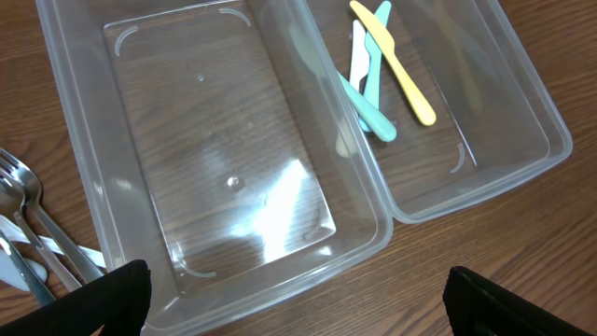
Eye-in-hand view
**Is the statement 'the yellow knife @ column 422, row 107 is to the right of the gripper, as the camera sees it' true or false?**
true

**Is the statement 'the pale blue utensil @ column 384, row 130 is to the right of the gripper, as the camera sees it' true or false?**
true

**Which image direction, right or left, takes a centred tool away from the yellow knife @ column 422, row 107?**
left

